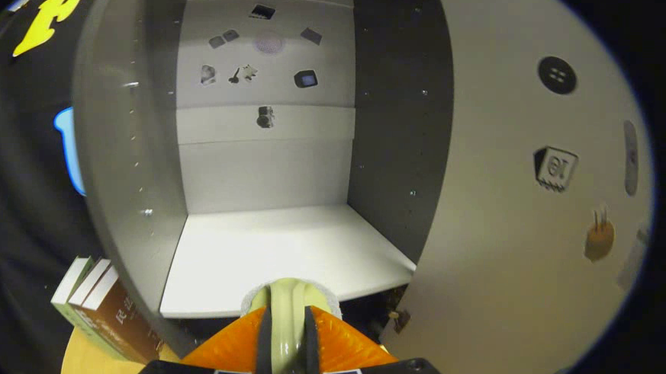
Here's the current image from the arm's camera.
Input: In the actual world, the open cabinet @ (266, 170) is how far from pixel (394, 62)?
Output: 34.7 cm
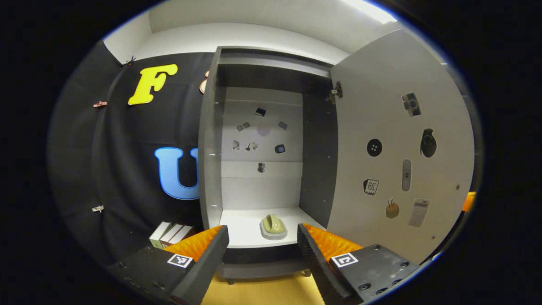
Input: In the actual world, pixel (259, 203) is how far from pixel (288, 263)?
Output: 34.0 cm
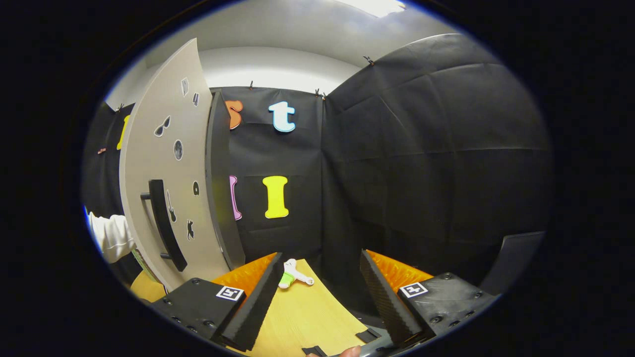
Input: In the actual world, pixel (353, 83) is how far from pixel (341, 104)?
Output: 18.9 cm
